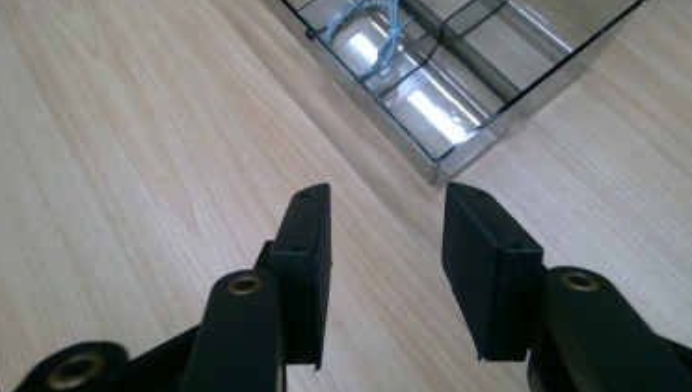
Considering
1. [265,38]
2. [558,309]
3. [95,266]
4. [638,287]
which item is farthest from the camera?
[265,38]

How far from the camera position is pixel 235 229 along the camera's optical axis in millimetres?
214

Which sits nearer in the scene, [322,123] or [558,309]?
[558,309]

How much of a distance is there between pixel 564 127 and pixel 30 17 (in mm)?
347

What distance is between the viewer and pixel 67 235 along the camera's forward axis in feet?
0.735

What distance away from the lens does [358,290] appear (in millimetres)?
197

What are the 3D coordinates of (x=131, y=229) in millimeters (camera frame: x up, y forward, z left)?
(-18, 221, 116)

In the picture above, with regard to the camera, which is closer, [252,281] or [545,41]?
[252,281]

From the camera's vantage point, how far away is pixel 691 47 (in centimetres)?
21.4

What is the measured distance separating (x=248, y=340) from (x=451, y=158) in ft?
0.437

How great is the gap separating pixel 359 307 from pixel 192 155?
0.126 meters

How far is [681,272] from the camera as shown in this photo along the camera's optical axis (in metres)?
0.182

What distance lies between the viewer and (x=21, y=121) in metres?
0.250

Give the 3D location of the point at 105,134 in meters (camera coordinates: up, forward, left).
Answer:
(0.036, 0.241, 0.143)

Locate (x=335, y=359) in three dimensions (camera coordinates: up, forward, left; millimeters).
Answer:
(-76, 189, 5)

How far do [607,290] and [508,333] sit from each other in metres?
0.019

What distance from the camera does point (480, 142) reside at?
0.188 metres

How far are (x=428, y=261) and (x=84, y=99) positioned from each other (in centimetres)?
22.8

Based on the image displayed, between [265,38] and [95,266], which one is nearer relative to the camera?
[95,266]

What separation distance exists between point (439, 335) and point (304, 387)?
0.067 meters

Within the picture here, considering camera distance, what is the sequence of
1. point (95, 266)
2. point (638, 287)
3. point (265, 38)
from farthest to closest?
point (265, 38)
point (95, 266)
point (638, 287)

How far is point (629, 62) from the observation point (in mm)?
215

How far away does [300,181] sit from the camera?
21.8 cm
